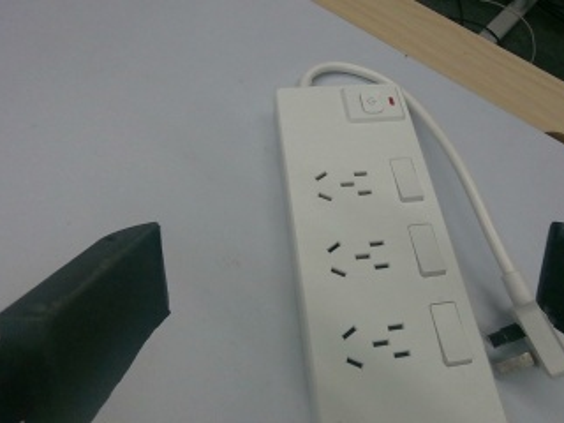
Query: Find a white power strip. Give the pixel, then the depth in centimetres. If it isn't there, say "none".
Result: x=374, y=265, 19.5 centimetres
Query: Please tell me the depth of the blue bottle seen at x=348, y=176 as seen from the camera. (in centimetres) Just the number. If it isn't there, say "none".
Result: none
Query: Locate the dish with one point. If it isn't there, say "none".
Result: none
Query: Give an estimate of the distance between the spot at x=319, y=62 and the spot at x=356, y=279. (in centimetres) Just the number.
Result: 18.1
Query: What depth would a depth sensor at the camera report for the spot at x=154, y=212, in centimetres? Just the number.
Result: 23.6
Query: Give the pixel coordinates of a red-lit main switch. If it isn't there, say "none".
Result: x=372, y=103
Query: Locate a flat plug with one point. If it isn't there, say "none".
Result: x=534, y=339
